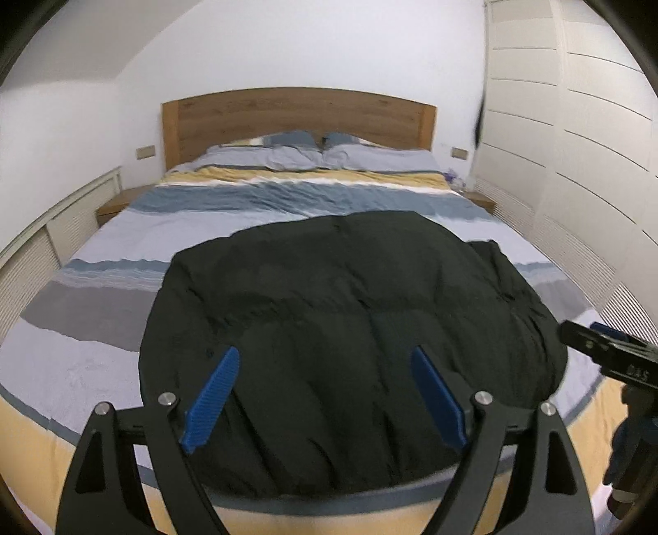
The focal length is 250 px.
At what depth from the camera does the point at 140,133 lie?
1132 mm

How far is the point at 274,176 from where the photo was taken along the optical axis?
3.546 feet

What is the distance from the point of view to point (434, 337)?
8.36 inches

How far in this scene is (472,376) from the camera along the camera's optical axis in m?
0.18

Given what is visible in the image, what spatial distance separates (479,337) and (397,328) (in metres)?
0.09

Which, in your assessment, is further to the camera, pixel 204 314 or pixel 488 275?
pixel 488 275

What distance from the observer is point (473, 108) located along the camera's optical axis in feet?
4.31

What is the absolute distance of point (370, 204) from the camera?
86.0 centimetres

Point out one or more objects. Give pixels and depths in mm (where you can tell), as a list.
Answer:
- striped bed cover (102, 247)
- wooden headboard (295, 119): 1271 mm
- pillows (312, 154): 1209 mm
- dark jacket (349, 329): 208 mm

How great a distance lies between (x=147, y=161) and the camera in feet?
4.15

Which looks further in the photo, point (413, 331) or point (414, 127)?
point (414, 127)

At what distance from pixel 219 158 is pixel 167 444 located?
1366mm

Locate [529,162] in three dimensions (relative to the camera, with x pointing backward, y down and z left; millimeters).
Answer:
(-1085, -723, -1283)

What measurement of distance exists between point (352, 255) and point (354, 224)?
2.24 inches

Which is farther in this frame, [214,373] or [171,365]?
[171,365]

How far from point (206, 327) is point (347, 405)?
14.9 cm

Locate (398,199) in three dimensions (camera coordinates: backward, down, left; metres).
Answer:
(-0.943, -0.305, -0.288)

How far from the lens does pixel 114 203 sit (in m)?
1.12
